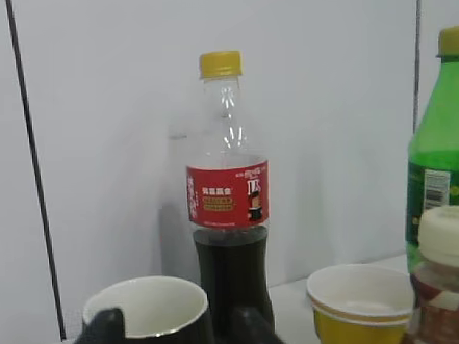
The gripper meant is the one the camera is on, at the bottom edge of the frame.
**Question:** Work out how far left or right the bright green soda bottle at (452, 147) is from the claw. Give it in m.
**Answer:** 0.179 metres to the right or so.

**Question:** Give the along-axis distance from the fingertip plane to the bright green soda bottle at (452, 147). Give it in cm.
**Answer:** Roughly 21.8 centimetres ahead of the tips.

